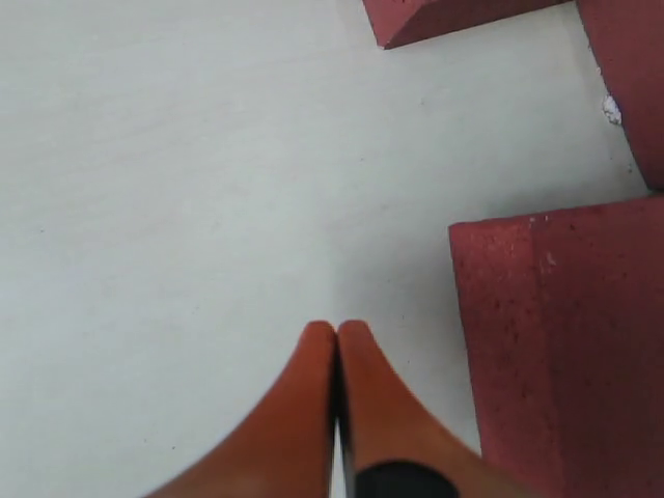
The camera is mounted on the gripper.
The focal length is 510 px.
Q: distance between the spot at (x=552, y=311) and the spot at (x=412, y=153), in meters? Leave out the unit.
0.124

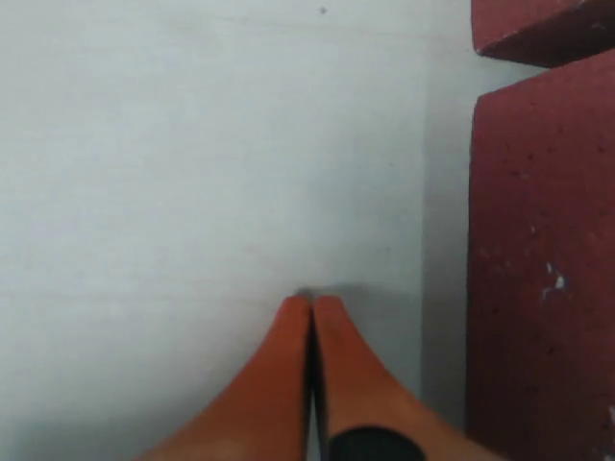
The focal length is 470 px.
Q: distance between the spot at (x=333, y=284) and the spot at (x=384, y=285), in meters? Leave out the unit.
0.016

